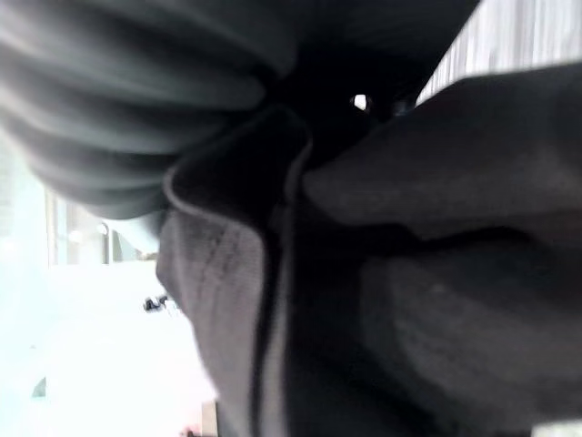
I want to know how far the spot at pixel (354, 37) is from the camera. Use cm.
Maybe 7.9cm.
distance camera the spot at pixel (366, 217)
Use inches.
About 2.4in.
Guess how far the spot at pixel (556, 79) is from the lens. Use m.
I'd estimate 0.047m.
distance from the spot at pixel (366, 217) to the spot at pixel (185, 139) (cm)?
That's roughly 4.4cm.
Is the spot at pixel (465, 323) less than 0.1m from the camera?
Yes
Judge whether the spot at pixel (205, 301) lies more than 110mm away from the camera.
No
